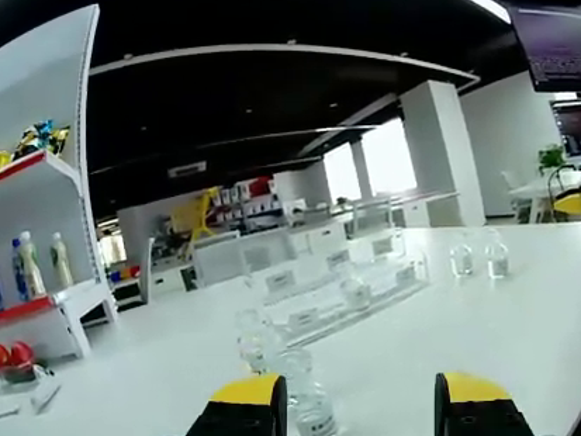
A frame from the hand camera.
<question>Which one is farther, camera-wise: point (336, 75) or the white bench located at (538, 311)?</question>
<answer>point (336, 75)</answer>
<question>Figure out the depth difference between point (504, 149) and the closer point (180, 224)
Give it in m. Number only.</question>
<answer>1.36</answer>
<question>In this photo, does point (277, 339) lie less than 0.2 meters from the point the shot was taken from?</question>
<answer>No</answer>
